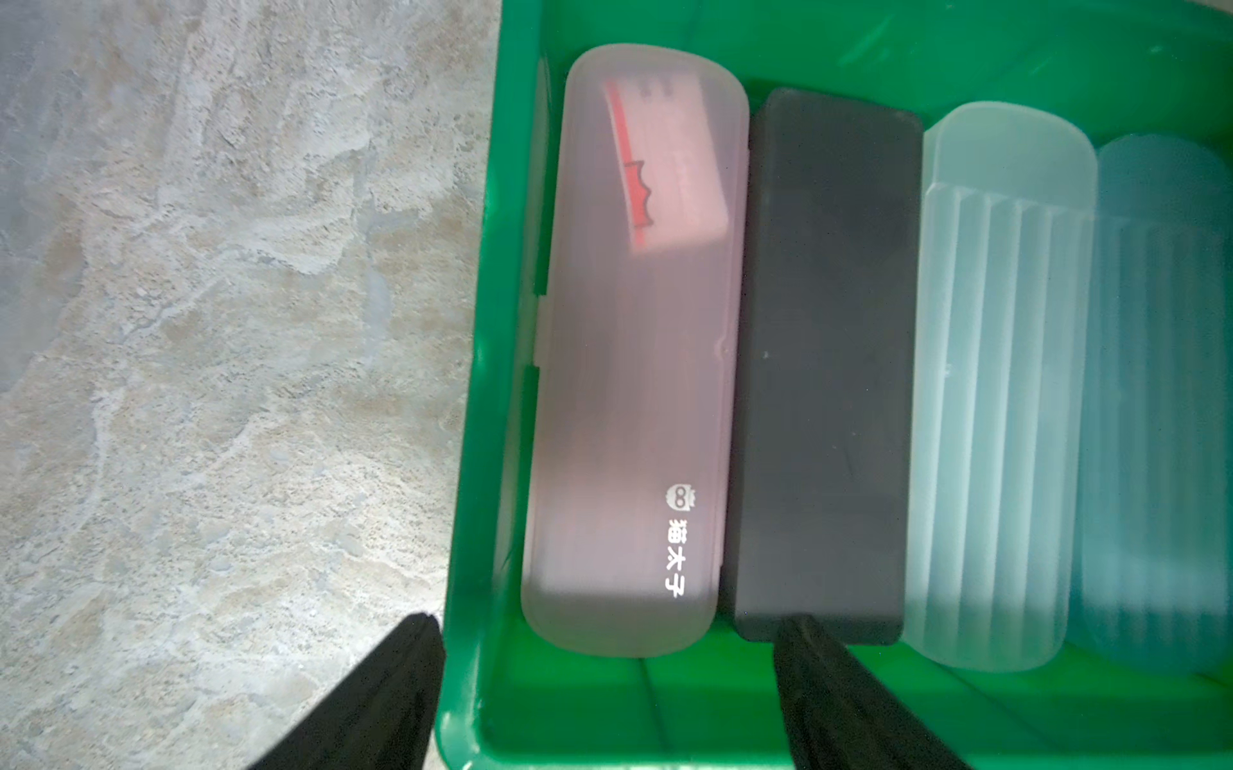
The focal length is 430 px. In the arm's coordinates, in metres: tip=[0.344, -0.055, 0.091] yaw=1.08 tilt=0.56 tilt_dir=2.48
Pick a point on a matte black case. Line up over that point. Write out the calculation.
Matte black case: at (815, 547)
Going straight down, the gripper lands at: (592, 553)
Gap right in the picture ≈ 0.081 m
Gap up in the picture ≈ 0.000 m
Picture right, in the arm's axes = (cos(yaw), sin(yaw)) = (cos(1.08), sin(1.08)) = (0.471, 0.882)
Picture up, in the arm's axes = (-sin(yaw), cos(yaw)) = (-0.882, 0.471)
Move = gap right × picture right + gap up × picture up = 0.081 × (0.471, 0.882) + 0.000 × (-0.882, 0.471) = (0.038, 0.071) m
New position = tip + move = (0.344, -0.055) + (0.038, 0.071) = (0.382, 0.016) m
Distance to move = √(0.038² + 0.071²) = 0.081 m
Lined up to begin with (within 0.02 m)? 0.081 ≥ 0.02, so no
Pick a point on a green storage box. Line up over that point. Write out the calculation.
Green storage box: at (978, 46)
Going straight down, the gripper lands at: (592, 553)
Gap right in the picture ≈ 0.136 m
Gap up in the picture ≈ 0.168 m
Picture right, in the arm's axes = (cos(yaw), sin(yaw)) = (cos(1.08), sin(1.08)) = (0.471, 0.882)
Picture up, in the arm's axes = (-sin(yaw), cos(yaw)) = (-0.882, 0.471)
Move = gap right × picture right + gap up × picture up = 0.136 × (0.471, 0.882) + 0.168 × (-0.882, 0.471) = (-0.084, 0.199) m
New position = tip + move = (0.344, -0.055) + (-0.084, 0.199) = (0.260, 0.144) m
Distance to move = √((-0.084)² + 0.199²) = 0.216 m
Lined up to begin with (within 0.02 m)? 0.216 ≥ 0.02, so no
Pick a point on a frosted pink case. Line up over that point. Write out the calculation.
Frosted pink case: at (636, 332)
Going straight down, the gripper lands at: (592, 553)
Gap right in the picture ≈ 0.016 m
Gap up in the picture ≈ 0.074 m
Picture right, in the arm's axes = (cos(yaw), sin(yaw)) = (cos(1.08), sin(1.08)) = (0.471, 0.882)
Picture up, in the arm's axes = (-sin(yaw), cos(yaw)) = (-0.882, 0.471)
Move = gap right × picture right + gap up × picture up = 0.016 × (0.471, 0.882) + 0.074 × (-0.882, 0.471) = (-0.058, 0.049) m
New position = tip + move = (0.344, -0.055) + (-0.058, 0.049) = (0.286, -0.006) m
Distance to move = √((-0.058)² + 0.049²) = 0.076 m
Lined up to begin with (within 0.02 m)? 0.076 ≥ 0.02, so no
